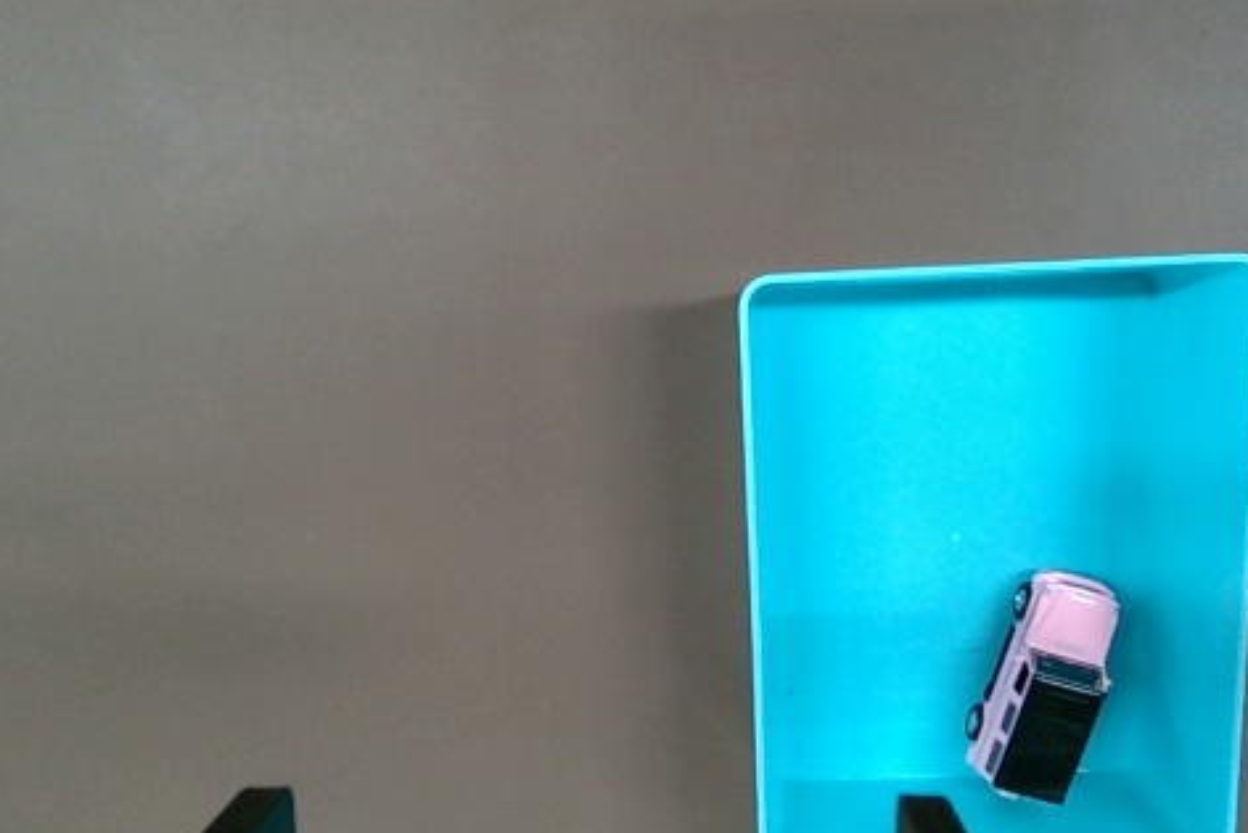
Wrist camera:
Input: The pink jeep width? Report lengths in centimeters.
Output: 5.7 cm
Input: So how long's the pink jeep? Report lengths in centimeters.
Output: 12.7 cm
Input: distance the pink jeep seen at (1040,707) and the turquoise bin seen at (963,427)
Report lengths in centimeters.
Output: 15.7 cm
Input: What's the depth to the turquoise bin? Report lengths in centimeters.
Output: 57.4 cm
